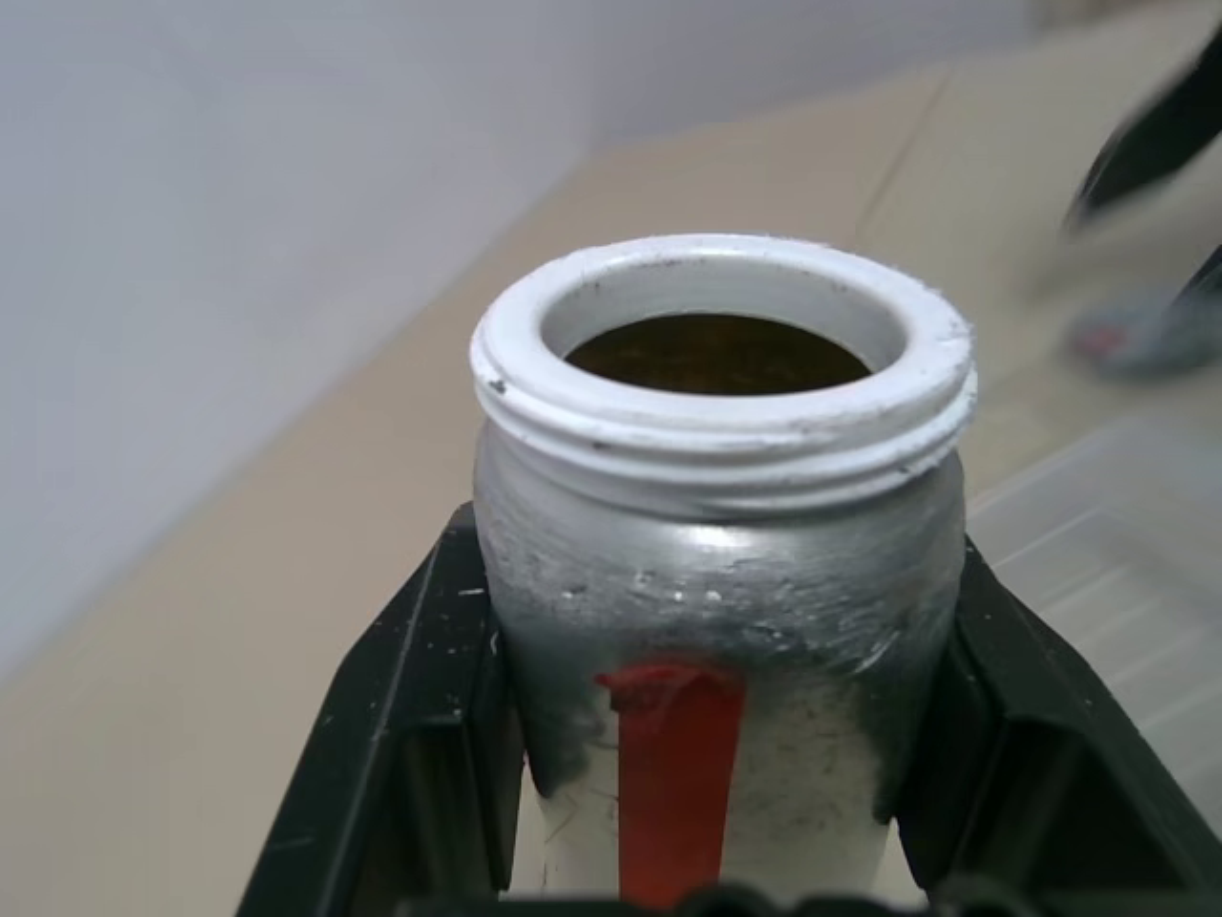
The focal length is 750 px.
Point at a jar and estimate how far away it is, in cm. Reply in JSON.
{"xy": [718, 511], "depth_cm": 5.3}
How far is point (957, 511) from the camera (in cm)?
6.1
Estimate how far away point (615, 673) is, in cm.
6.0
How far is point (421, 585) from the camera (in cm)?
7.1
